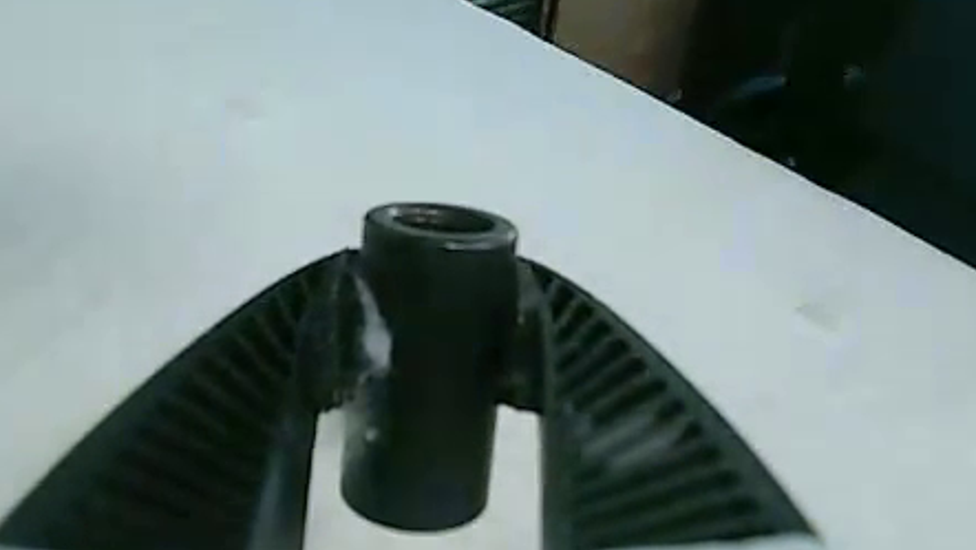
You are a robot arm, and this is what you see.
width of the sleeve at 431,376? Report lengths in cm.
~1.9 centimeters
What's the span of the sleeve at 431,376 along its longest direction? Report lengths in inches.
~1.6 inches
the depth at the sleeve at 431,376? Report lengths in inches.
~4.7 inches
